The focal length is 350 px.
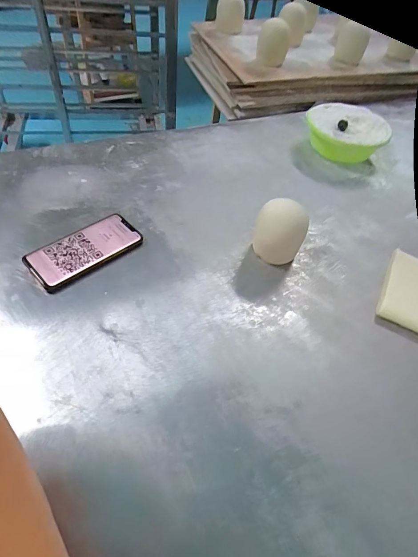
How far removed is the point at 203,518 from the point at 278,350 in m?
0.200

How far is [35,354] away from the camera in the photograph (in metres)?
0.411

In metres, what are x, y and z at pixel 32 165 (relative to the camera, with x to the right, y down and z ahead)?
(-0.329, -0.212, 0.656)

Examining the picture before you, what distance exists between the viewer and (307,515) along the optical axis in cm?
33.3

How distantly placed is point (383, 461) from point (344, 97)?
0.866 m

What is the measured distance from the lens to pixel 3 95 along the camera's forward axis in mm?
1761

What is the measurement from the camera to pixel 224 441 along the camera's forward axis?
0.368 meters

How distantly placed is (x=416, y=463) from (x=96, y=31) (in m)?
1.985

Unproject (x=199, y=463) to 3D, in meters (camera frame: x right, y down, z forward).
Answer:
(-0.010, 0.185, 0.352)

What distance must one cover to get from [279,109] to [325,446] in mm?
795

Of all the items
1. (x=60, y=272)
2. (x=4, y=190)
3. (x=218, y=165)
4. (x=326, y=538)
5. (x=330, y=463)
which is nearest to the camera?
(x=326, y=538)

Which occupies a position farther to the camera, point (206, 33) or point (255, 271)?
point (206, 33)

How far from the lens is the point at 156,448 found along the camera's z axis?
1.175 feet

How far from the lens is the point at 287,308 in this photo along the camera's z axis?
1.600ft

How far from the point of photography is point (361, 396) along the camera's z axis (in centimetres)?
41.4

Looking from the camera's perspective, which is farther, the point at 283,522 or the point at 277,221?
the point at 277,221

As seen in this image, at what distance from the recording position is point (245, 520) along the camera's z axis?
326mm

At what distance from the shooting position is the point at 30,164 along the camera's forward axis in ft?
2.156

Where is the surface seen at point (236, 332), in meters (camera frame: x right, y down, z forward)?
(0.036, 0.071, 0.457)

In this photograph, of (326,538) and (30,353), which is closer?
(326,538)

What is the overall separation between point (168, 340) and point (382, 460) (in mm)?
270

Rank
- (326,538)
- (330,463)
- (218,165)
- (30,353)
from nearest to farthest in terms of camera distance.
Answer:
(326,538) < (330,463) < (30,353) < (218,165)

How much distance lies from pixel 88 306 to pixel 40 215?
19.8cm
